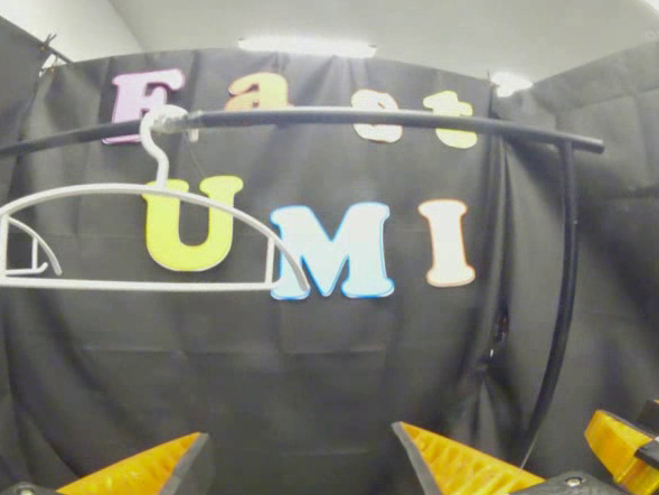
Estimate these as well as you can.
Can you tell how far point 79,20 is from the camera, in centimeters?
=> 135.6 cm.
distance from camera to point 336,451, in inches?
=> 38.7 in.
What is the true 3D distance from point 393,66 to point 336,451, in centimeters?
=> 147.8 cm.
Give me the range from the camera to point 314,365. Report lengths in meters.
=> 0.991 m.
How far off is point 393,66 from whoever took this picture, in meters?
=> 1.092 m.
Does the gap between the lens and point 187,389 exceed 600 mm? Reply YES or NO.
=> YES.
